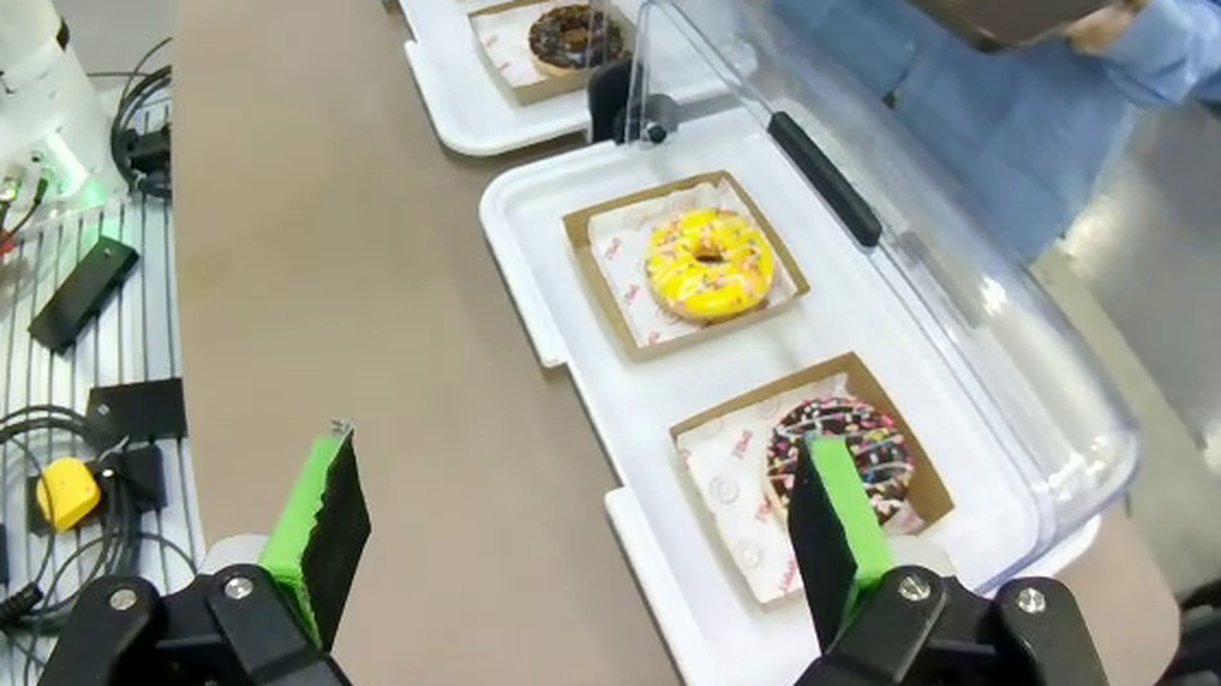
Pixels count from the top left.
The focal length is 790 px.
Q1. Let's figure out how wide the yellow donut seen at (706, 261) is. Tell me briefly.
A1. About 9.0cm across.

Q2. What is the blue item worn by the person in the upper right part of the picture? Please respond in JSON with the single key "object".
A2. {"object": "clothing"}

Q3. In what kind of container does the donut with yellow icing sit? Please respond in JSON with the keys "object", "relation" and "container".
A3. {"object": "donut with yellow icing", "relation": "in", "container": "shallow brown cardboard box lined with printed paper"}

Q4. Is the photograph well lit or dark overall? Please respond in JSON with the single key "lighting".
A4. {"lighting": "well lit"}

